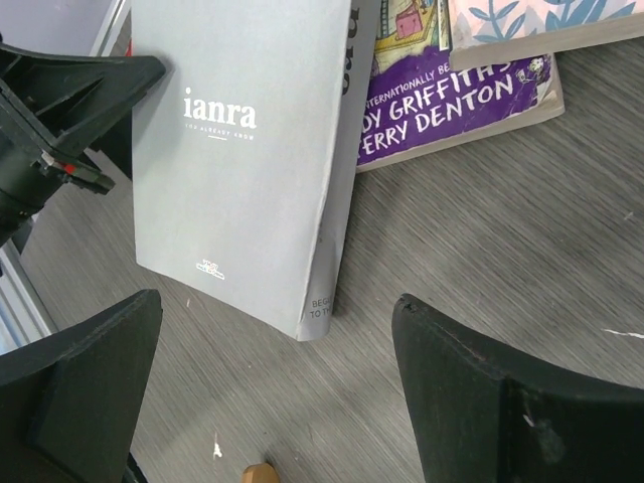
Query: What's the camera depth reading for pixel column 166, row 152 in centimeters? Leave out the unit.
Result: 28.4
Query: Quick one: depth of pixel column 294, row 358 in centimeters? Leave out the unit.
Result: 30.6
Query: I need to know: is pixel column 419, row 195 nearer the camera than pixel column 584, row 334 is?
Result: nope
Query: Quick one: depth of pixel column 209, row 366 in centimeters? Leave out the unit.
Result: 34.4
